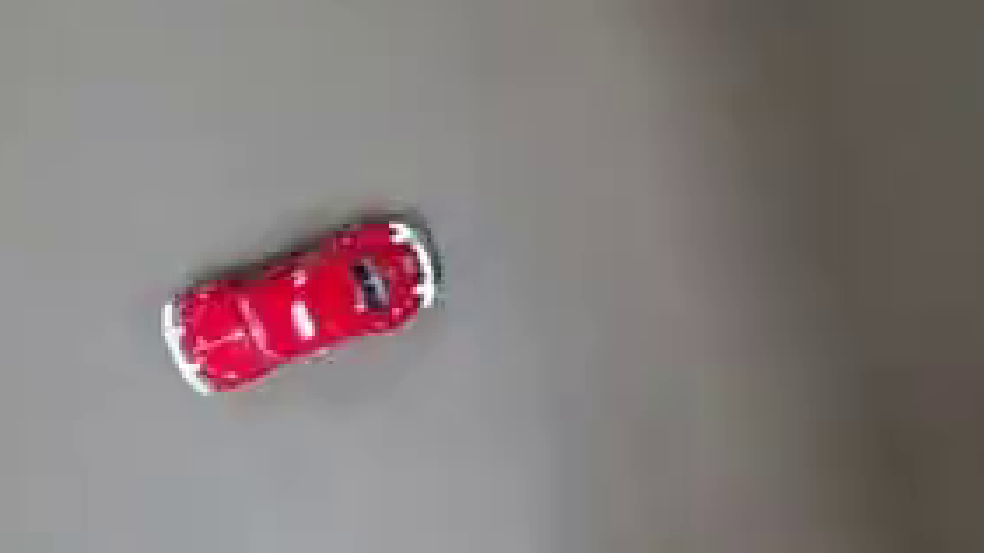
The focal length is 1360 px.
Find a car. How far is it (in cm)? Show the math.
Position in the image: (362, 281)
Edge pixels: (174, 355), (431, 254)
Span in the image = √((431 - 174)² + (355 - 254)²) = 276 px
Actual span ≈ 12.0 cm
Depth = focal length × actual span / span in the image = 1360 × 12.0 / 276 = 59.1 cm
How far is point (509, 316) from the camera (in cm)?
60.8
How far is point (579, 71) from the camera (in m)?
0.590
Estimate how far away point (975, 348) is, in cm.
62.1
